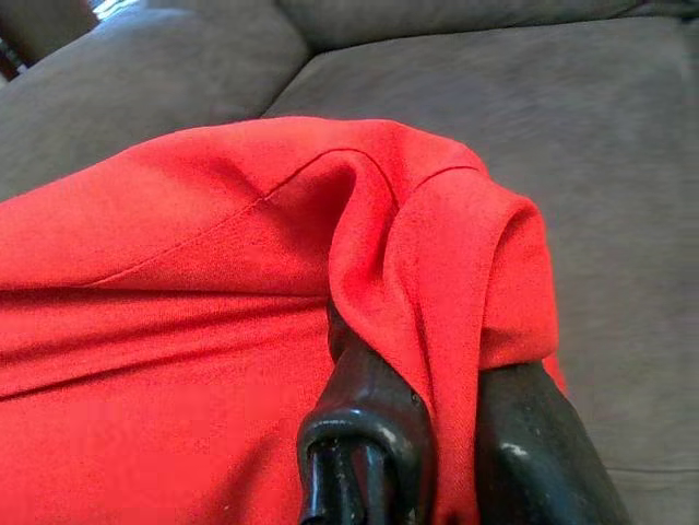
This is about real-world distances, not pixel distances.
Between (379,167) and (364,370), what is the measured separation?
0.120 feet

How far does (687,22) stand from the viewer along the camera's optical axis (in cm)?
47.7

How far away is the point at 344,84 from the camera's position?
53.3 centimetres

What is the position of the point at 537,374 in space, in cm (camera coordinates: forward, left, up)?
(6.4, -2.8, -1.7)

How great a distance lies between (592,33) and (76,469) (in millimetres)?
586

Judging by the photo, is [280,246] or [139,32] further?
[139,32]

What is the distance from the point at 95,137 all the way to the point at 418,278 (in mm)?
464

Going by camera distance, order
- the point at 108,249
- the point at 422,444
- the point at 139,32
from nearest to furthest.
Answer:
1. the point at 422,444
2. the point at 108,249
3. the point at 139,32

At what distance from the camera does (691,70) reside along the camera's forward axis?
41.1 cm

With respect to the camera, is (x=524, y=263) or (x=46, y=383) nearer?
(x=524, y=263)

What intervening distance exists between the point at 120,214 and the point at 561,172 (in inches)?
13.56

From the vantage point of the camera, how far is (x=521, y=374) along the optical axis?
6.3 centimetres

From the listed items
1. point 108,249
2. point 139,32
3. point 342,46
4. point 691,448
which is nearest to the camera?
point 108,249

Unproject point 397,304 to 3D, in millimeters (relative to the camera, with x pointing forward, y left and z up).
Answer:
(67, -7, -7)

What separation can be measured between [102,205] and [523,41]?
1.745 feet

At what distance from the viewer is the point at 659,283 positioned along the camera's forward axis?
29.3 cm

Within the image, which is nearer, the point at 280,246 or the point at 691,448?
the point at 280,246

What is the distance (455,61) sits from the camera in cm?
49.5

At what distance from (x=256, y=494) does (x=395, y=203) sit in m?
0.068

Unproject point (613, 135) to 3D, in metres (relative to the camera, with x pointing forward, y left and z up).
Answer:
(0.366, -0.221, 0.104)

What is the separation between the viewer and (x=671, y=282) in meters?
0.292

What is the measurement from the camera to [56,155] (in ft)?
1.351

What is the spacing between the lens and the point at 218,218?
9.0 centimetres
